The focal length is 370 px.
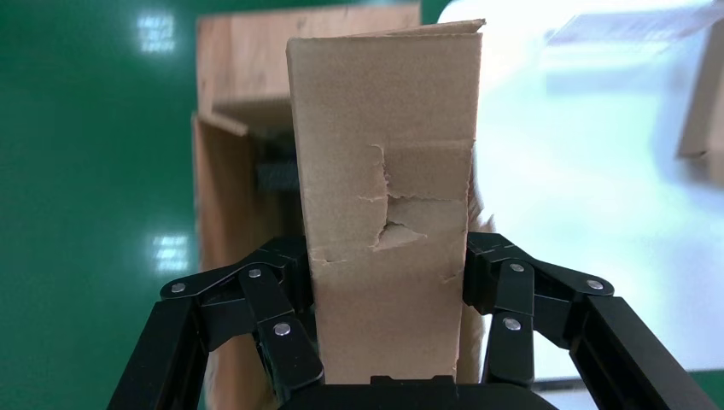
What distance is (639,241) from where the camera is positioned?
550 millimetres

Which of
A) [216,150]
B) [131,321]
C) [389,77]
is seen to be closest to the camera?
[389,77]

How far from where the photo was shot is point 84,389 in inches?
23.71

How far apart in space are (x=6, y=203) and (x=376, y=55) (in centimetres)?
78.2

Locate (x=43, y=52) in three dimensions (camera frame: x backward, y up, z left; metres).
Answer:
(-0.611, 0.260, 0.530)

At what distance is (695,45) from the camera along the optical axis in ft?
1.782

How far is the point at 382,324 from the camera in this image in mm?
140

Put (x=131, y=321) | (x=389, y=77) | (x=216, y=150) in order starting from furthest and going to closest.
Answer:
1. (x=131, y=321)
2. (x=216, y=150)
3. (x=389, y=77)

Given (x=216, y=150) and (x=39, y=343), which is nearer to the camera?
(x=216, y=150)

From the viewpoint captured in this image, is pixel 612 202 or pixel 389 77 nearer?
pixel 389 77

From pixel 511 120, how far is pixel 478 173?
0.096 meters

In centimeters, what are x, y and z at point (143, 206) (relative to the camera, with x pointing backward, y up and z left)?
(-59.7, 0.5, 35.6)

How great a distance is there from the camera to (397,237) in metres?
0.127

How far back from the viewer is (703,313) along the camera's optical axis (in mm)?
543

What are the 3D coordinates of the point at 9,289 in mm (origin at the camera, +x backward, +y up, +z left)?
(-610, -132, 584)

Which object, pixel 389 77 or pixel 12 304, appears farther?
pixel 12 304

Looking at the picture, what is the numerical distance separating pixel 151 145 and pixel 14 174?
24.0 centimetres

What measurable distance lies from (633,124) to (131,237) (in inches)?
31.46

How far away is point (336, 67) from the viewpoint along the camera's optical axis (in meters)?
0.107

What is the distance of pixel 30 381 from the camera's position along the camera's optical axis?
607 mm

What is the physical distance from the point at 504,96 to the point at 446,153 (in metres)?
0.511

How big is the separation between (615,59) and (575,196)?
8.40 inches

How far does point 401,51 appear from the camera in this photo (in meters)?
0.105
